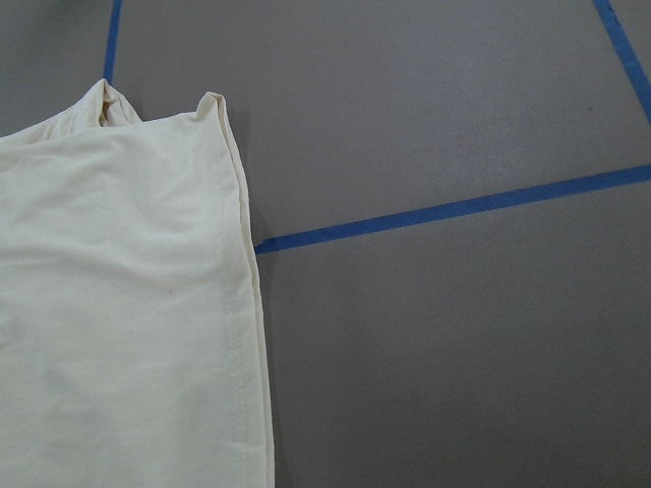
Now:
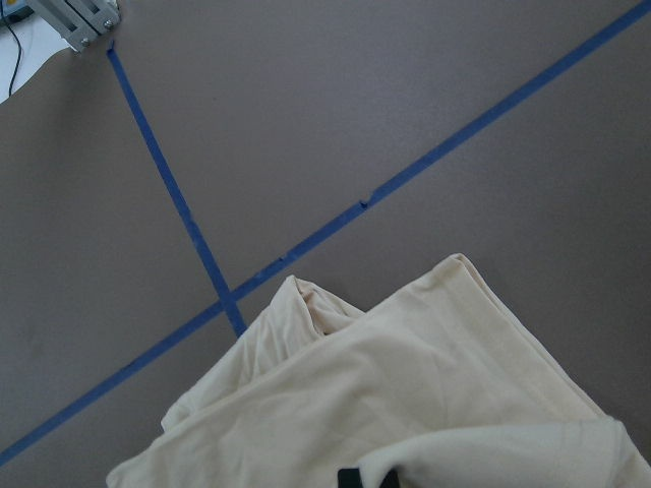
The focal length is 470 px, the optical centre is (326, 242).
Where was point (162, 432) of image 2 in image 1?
out of view
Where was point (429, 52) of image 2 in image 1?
[393, 106]
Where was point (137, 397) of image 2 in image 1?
out of view
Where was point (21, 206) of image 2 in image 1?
out of view
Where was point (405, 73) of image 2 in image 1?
[358, 119]
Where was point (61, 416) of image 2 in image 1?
out of view
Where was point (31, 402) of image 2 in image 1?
out of view
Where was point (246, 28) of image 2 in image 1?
out of view
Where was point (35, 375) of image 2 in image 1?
out of view
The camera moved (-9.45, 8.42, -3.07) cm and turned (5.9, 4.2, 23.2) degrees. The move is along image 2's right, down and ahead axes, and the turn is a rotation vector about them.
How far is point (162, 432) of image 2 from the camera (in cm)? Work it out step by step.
Match in image 1: out of view, so can't triangulate
Depth ≈ 33.1 cm
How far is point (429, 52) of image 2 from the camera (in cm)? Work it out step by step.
Match in image 1: (393, 106)
Lens distortion: small
With the camera's turn undone = (393, 106) rotated by (-5.9, -4.2, -23.2) degrees = (310, 148)
Parallax in x = 310 - 429 = -119 px
Pixels from centre = 310 - 326 = -16 px
Depth = (focal length × move right - pixels from centre × move ahead) / parallax = (470 × (-9.45) - (-16) × (-3.07)) / (-119) = (-4441.5 - 49.12) / (-119) = -4490.62 / (-119) = 37.7 cm
